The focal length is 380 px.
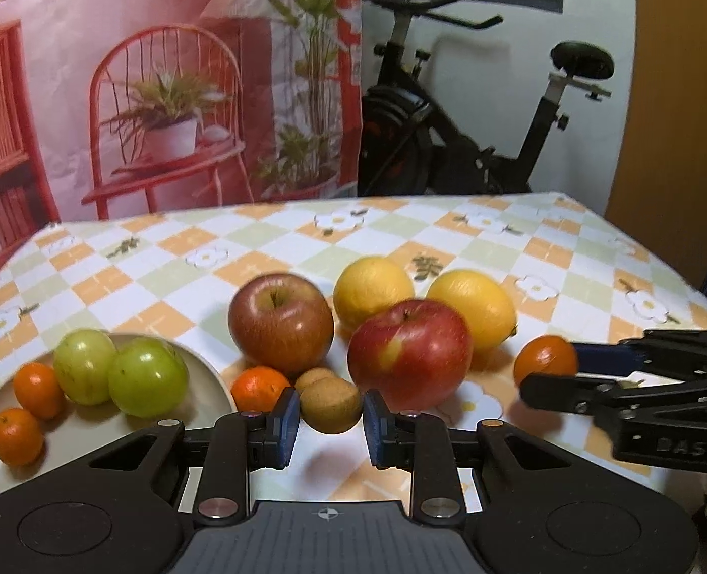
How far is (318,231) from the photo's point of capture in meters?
0.407

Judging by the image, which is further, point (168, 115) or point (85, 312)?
point (168, 115)

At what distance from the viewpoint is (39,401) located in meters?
0.164

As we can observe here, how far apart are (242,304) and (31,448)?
16.1cm

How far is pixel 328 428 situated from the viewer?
14.5 cm

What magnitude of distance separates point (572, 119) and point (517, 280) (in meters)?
1.194

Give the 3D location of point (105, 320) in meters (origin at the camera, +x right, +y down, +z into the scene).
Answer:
(-0.209, 0.026, 0.270)

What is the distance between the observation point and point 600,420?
13.2 centimetres

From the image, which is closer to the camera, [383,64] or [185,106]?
[185,106]

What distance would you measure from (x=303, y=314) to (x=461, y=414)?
0.111 m

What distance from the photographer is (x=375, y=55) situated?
1.213 m

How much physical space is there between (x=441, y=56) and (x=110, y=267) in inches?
58.30

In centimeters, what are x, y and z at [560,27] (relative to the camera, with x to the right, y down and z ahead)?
(76.1, -94.1, 96.6)

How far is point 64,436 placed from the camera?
0.168m

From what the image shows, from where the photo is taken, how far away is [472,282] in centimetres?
23.7

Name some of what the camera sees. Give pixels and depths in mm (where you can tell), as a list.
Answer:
- beige plate [83,445]
- small orange [259,388]: 186 mm
- small brown round fruit [331,404]: 144 mm
- printed backdrop [160,93]: 688 mm
- exercise bike [461,139]

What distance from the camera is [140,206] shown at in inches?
30.36
